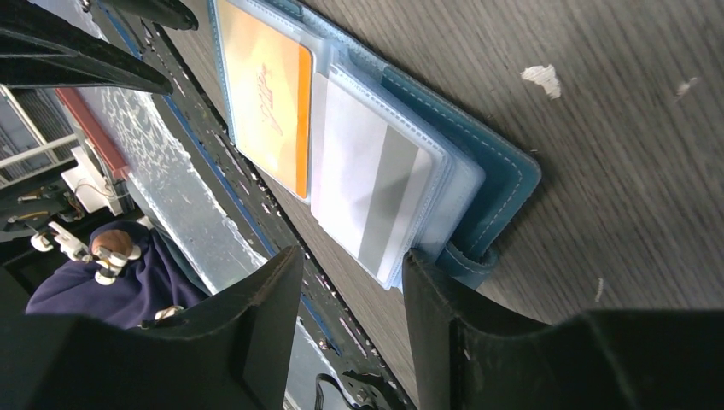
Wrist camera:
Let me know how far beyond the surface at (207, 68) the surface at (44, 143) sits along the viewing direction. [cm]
273.1 centimetres
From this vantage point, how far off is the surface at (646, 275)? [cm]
9.6 centimetres
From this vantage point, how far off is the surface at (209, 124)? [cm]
26.7 centimetres
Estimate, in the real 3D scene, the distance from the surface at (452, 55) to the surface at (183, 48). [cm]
19.6 centimetres
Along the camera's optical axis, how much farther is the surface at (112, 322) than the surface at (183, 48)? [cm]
75.6 centimetres
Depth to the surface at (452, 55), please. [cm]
10.3 centimetres
